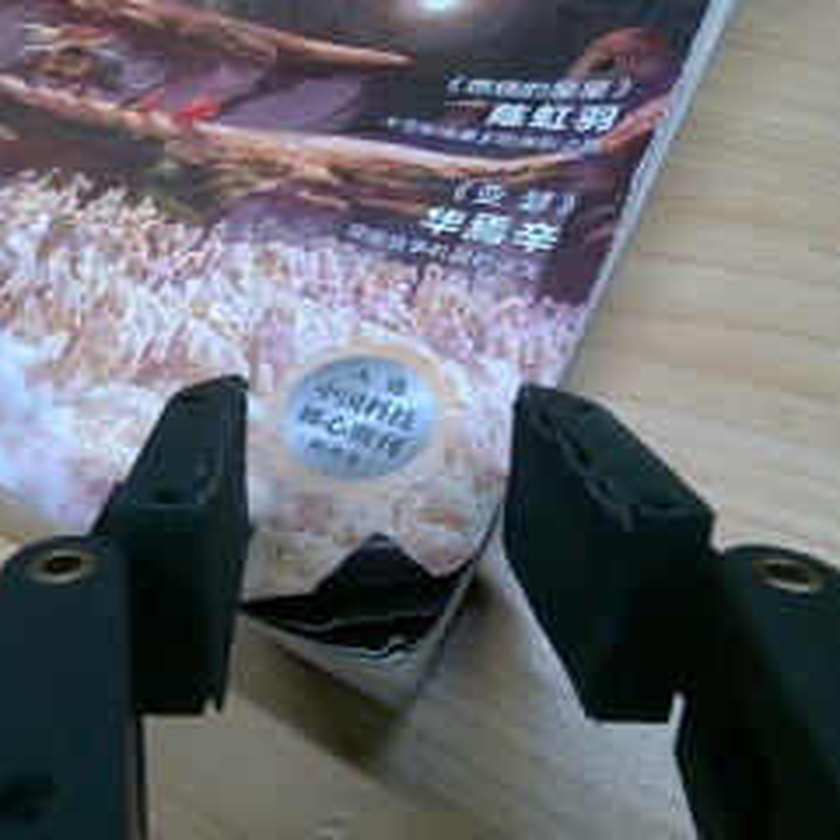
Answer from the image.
A gripper closing on the round silver sticker needs an opening of about 2.1 centimetres.
The round silver sticker sits 10.5 centimetres from the camera.
